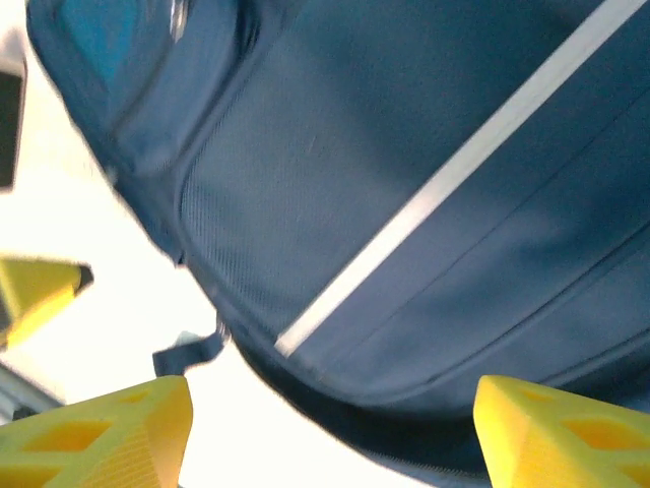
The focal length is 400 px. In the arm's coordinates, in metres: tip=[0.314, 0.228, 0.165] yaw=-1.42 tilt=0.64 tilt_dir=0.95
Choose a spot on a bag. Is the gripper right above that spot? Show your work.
Bag: at (398, 187)
Going straight down, the gripper lands at: (427, 322)
Gap right in the image ≈ -0.010 m
Gap up in the image ≈ 0.057 m
Image right, in the arm's axes = (cos(yaw), sin(yaw)) = (cos(-1.42), sin(-1.42)) = (0.150, -0.989)
Image up, in the arm's axes = (-sin(yaw), cos(yaw)) = (0.989, 0.150)
Move = gap right × image right + gap up × image up = -0.010 × (0.150, -0.989) + 0.057 × (0.989, 0.150) = (0.055, 0.018) m
Target = tip + move = (0.314, 0.228) + (0.055, 0.018) = (0.369, 0.246) m
Length of the move = √(0.055² + 0.018²) = 0.058 m
Lined up (within 0.02 m)? 0.058 ≥ 0.02, so no
